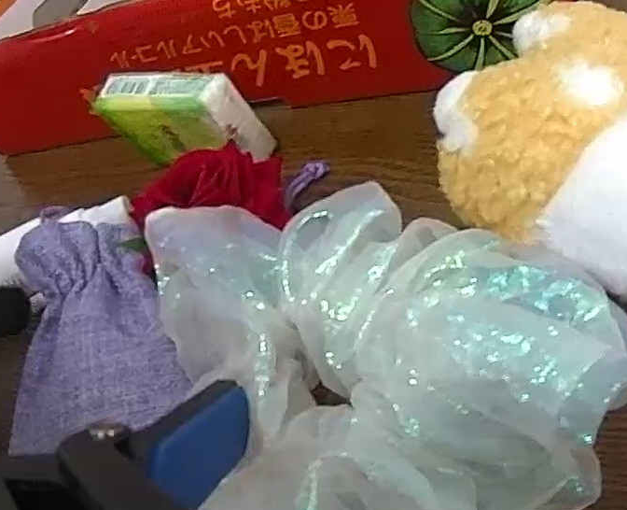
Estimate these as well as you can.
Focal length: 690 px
**Question:** i need the depth for the spot at pixel (366, 287)
Use millimeters.
**Answer:** 167 mm

**Question:** Could you estimate how far the spot at pixel (513, 282) is from the camera in millimeters?
**Answer:** 137 mm

**Question:** Looking at this photo, what's the depth of the spot at pixel (294, 340) in millimeters?
**Answer:** 169 mm

**Question:** The spot at pixel (294, 340) to the spot at pixel (476, 459), how far in millimeters?
**Answer:** 55 mm

